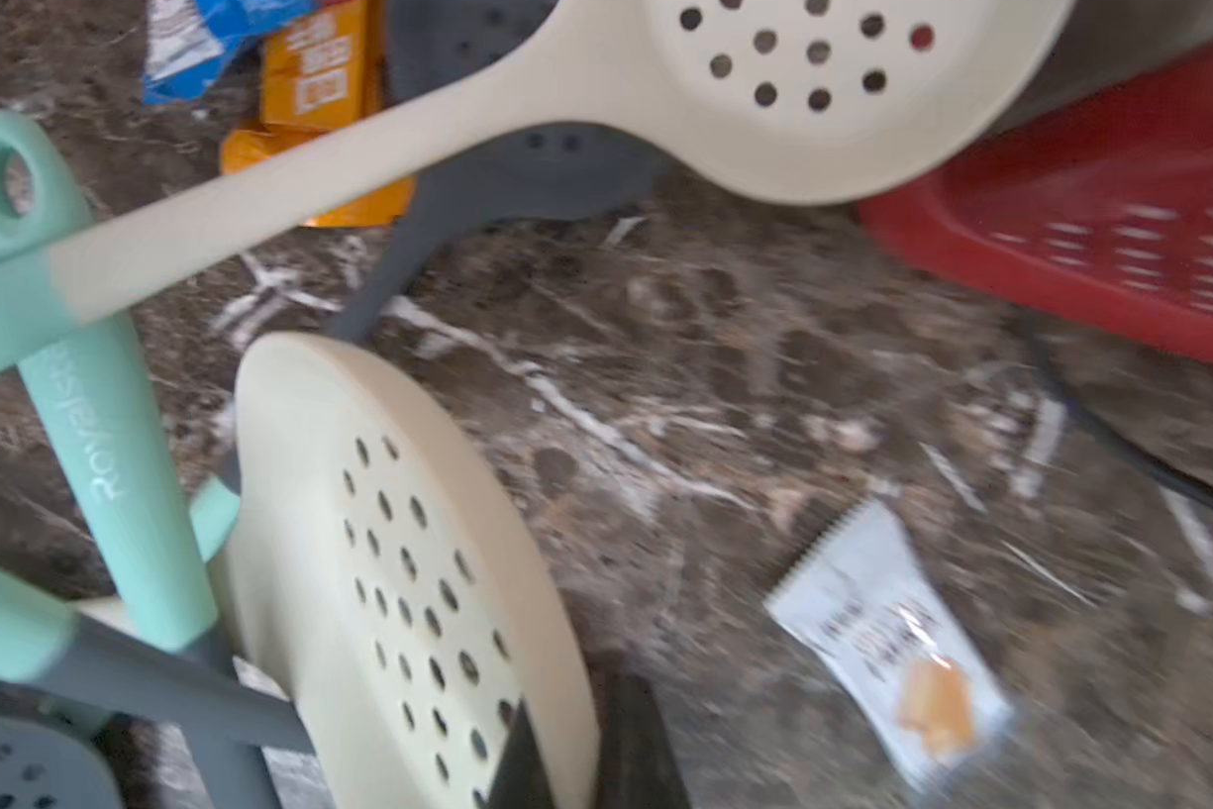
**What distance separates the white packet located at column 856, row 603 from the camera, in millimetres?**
around 231 millimetres

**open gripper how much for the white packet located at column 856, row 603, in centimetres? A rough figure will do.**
around 4 centimetres

